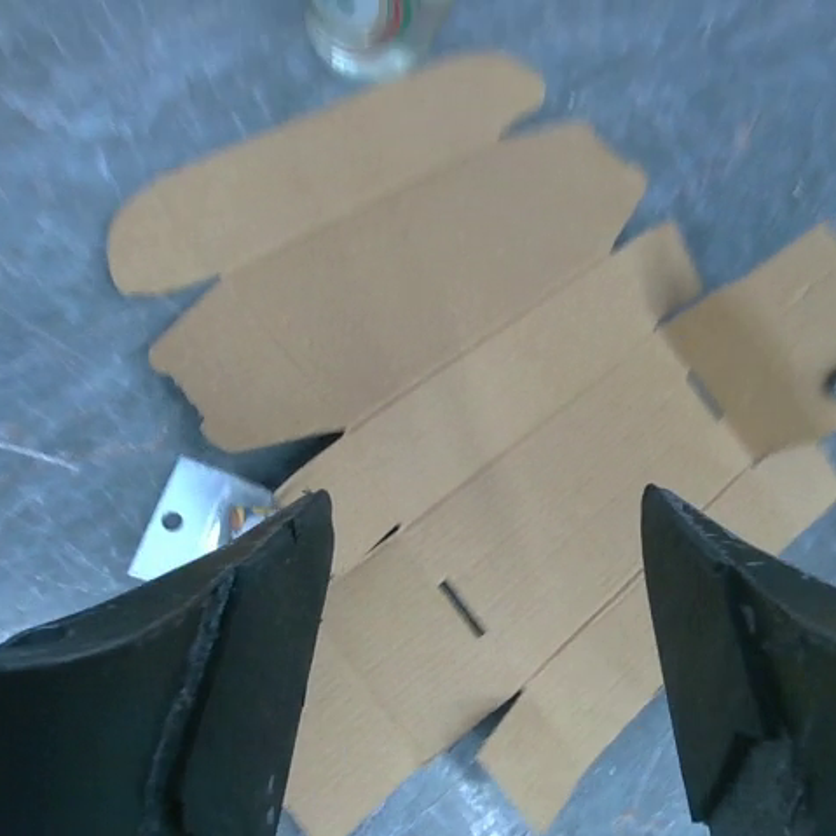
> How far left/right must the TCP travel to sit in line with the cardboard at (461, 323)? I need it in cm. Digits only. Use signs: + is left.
1.3
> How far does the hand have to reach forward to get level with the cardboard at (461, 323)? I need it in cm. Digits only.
18.1
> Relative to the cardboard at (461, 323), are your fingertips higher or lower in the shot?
lower
